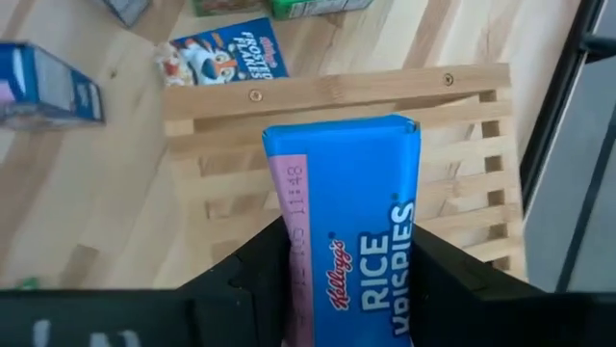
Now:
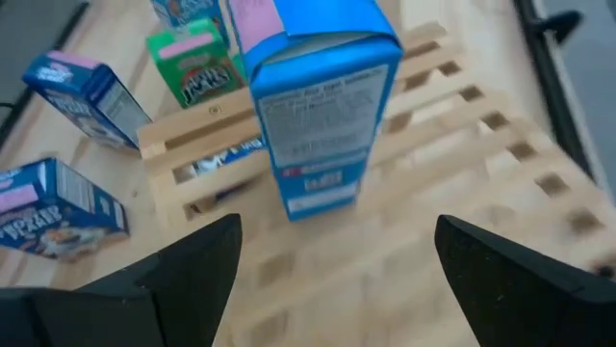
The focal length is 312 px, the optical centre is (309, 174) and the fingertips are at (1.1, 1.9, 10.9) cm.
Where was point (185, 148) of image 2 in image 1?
[215, 135]
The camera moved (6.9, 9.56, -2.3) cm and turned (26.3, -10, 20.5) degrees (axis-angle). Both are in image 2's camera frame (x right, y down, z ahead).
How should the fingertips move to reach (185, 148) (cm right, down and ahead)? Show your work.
Same point in image 1: (215, 135)
Lens distortion: small
Without the rotation = (215, 135) rotated by (-26.3, 10, -20.5) degrees = (286, 306)
Disparity in y = 306 - 148 = 158 px
Pixels from centre = 306 - 174 = 132 px
Depth = (focal length × move down - pixels from centre × move ahead) / disparity = (312 × 9.56 - 132 × (-2.3)) / 158 = (2982.72 - (-303.6)) / 158 = 3286.32 / 158 = 20.8 cm
Right of the camera = (x - centre x) × depth / focal length = (185 - 309) × 20.8 / 312 = -8.3 cm
Down from the camera = (y - centre y) × depth / focal length = (148 - 174) × 20.8 / 312 = -1.7 cm
Offset = (right, down, depth) - fingertips = (-8.3, -1.7, 20.8) - (1.1, 1.9, 10.9) = (-9.4, -3.6, 9.9) cm
Between the fingers? no
